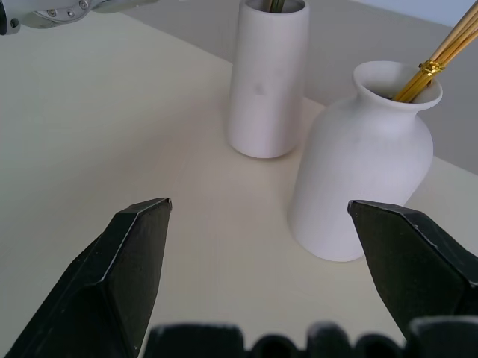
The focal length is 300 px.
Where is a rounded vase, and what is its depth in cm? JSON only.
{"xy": [358, 165], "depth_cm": 17.5}
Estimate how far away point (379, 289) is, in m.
0.085
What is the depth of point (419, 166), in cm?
17.6
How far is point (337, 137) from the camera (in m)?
0.177
